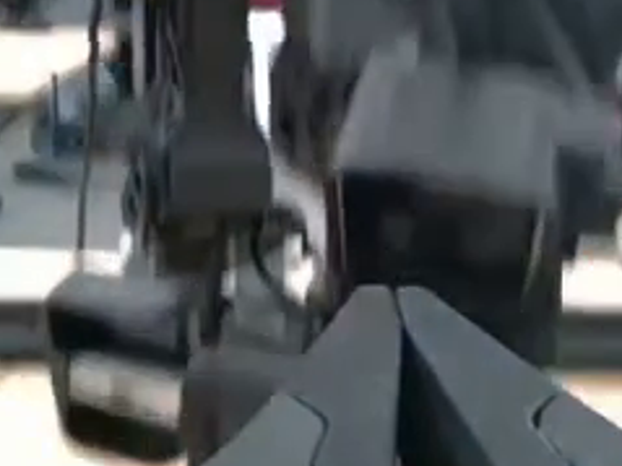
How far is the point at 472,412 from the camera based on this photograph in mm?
73

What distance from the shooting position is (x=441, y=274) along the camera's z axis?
204mm

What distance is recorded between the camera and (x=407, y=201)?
0.629ft

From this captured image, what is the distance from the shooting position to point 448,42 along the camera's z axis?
22.5 centimetres

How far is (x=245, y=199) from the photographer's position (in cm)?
51.8

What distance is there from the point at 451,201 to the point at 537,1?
0.219ft

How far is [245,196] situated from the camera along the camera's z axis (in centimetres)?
51.8

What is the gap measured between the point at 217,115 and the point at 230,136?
15mm

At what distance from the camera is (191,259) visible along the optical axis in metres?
0.541

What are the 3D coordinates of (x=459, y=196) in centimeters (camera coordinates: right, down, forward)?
(3.3, -0.8, 18.8)

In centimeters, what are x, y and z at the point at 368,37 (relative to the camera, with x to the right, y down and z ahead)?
(2.1, -7.3, 31.0)

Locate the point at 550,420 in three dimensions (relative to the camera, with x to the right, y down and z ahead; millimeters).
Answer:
(20, 15, 70)

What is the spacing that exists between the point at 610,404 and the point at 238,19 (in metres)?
0.334

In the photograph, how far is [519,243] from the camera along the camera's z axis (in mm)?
193

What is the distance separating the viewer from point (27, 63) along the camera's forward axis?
72.45 inches
